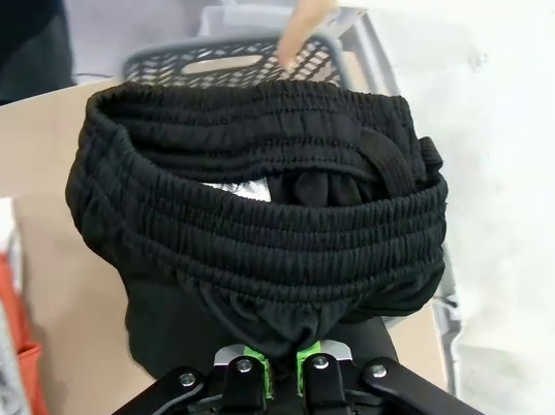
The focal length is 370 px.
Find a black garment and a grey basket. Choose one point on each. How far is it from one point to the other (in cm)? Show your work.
Black garment: pixel (222, 268), depth: about 10.5 cm
Grey basket: pixel (236, 62), depth: about 36.2 cm
Offset in the image plane: about 16.7 cm
Depth offset = 36.2 - 10.5 = 25.7 cm
Straight-line distance = sqrt(offset in the image plane^2 + depth offset^2) = sqrt(16.7^2 + 25.7^2) = 30.6 cm
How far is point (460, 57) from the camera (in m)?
1.361
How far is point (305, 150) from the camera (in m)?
0.110
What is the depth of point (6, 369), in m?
0.219
